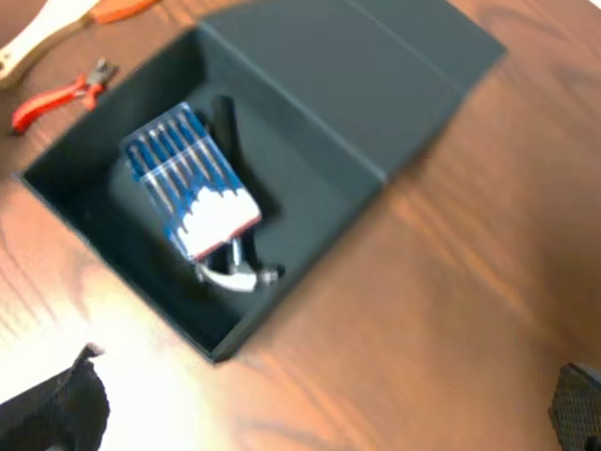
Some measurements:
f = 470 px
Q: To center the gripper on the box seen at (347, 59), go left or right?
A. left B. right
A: B.
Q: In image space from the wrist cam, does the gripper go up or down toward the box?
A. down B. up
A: B.
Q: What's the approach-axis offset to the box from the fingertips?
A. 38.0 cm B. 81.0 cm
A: A.
